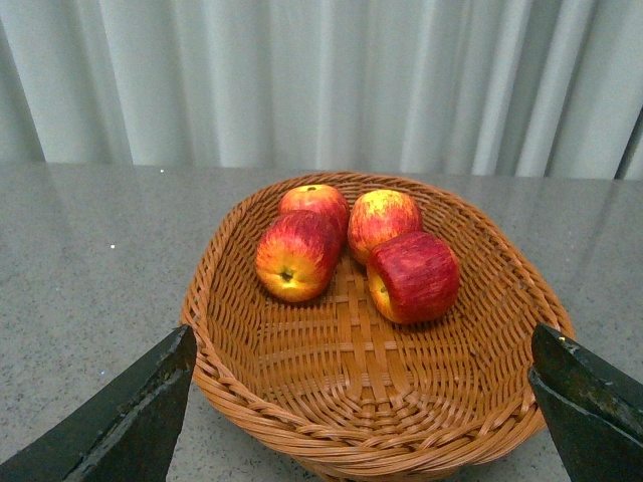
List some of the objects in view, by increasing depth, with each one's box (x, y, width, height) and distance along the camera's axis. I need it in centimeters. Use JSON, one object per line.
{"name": "brown wicker basket", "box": [181, 172, 393, 310], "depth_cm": 26.4}
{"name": "red apple", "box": [367, 232, 93, 92], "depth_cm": 28.1}
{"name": "red apple", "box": [255, 210, 87, 92], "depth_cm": 30.7}
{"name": "red apple", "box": [348, 189, 75, 76], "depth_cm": 34.4}
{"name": "red apple", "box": [278, 185, 73, 59], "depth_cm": 37.5}
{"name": "white curtain", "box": [0, 0, 643, 179], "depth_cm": 61.8}

